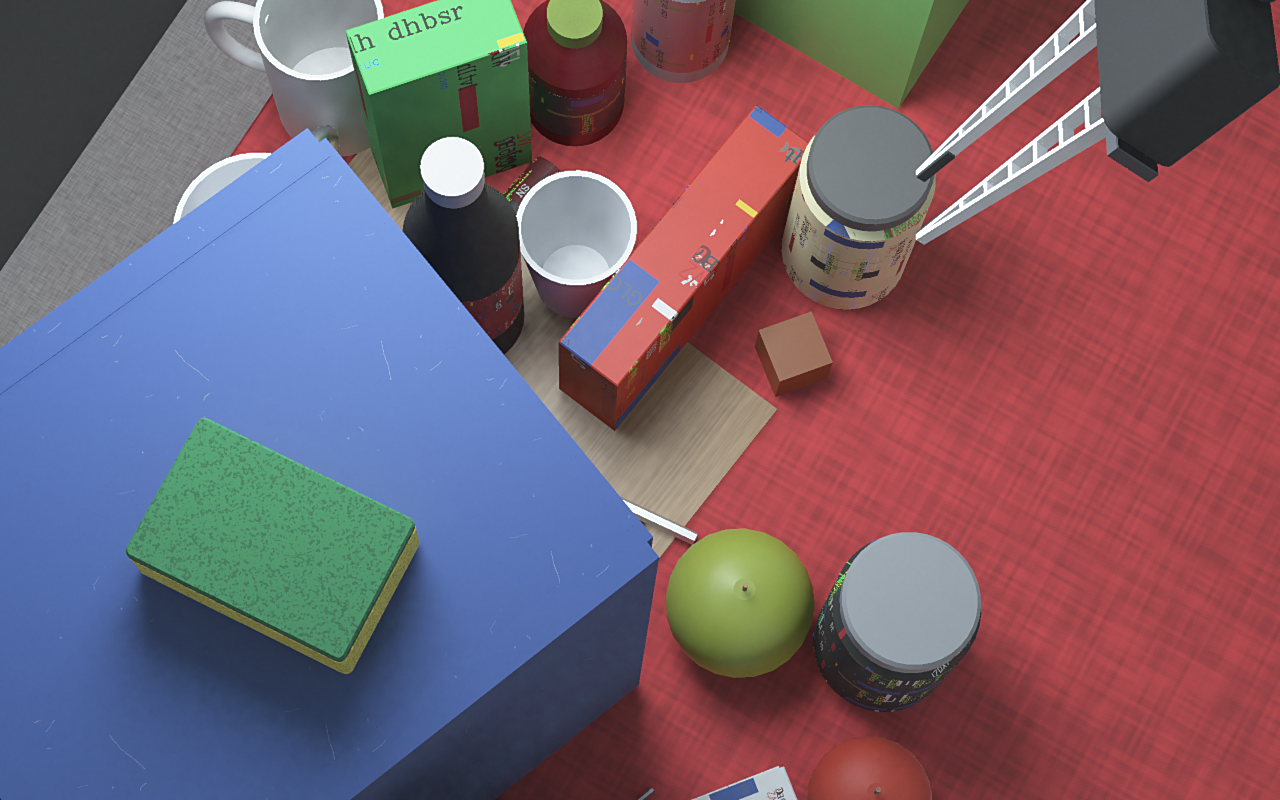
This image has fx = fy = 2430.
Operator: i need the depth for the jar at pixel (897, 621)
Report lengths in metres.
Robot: The depth at the jar at pixel (897, 621) is 1.21 m.
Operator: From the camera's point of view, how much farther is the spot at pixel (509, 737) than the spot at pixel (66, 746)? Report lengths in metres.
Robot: The front-to-back separation from the spot at pixel (66, 746) back to the spot at pixel (509, 737) is 0.17 m.
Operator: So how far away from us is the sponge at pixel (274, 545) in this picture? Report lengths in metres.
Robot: From the lens, the sponge at pixel (274, 545) is about 0.97 m away.
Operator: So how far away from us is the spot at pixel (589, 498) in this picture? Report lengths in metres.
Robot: The spot at pixel (589, 498) has a depth from the camera of 1.02 m.
